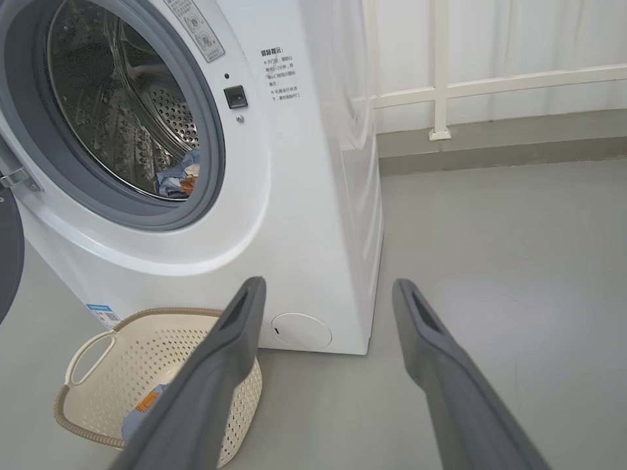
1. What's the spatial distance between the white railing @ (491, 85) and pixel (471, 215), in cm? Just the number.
47.6
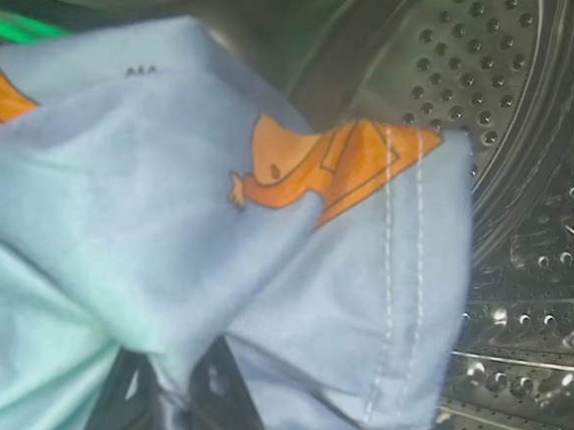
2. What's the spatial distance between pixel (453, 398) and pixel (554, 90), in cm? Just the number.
20.7
